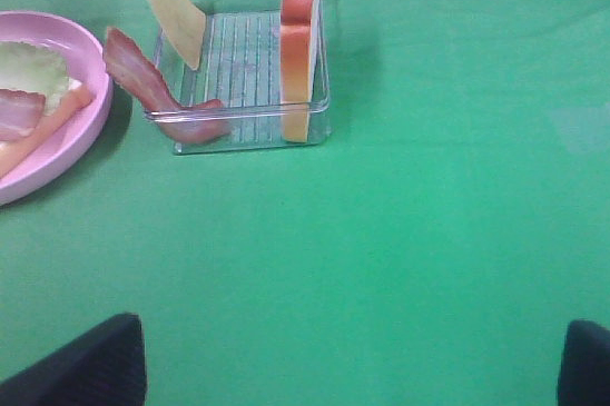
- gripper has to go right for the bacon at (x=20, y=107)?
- No
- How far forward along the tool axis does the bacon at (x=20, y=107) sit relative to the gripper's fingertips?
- About 0.331 meters
